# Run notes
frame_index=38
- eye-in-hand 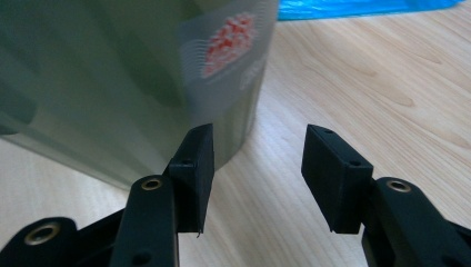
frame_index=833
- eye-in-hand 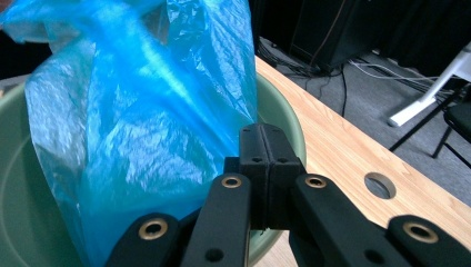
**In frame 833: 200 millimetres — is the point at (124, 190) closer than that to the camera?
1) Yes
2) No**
1)

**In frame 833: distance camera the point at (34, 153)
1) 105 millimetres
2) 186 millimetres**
2)

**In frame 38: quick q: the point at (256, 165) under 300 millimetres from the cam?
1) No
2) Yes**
2)

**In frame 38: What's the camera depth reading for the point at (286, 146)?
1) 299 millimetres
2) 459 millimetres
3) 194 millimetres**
3)

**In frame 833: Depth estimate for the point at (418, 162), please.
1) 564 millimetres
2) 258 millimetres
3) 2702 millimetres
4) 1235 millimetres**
4)

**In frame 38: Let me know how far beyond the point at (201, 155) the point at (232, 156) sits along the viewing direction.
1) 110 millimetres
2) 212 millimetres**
1)

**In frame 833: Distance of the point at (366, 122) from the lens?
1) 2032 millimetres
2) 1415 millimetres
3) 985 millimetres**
2)

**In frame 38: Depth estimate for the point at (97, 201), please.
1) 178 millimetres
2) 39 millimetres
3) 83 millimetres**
1)

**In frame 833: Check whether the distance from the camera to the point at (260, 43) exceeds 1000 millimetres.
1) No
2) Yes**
2)

